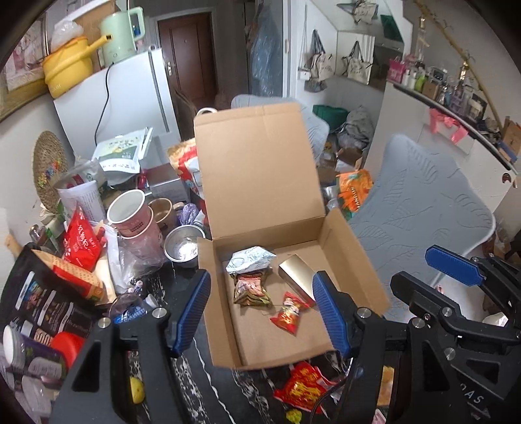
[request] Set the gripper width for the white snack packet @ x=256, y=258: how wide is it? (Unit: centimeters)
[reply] about 4 centimeters
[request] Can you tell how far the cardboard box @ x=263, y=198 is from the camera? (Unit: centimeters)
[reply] about 37 centimeters
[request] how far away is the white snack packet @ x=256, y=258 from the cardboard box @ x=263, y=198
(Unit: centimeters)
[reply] about 11 centimeters
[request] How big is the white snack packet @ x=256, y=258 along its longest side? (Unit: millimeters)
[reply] about 85 millimeters
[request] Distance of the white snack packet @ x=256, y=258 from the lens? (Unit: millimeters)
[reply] about 347 millimeters
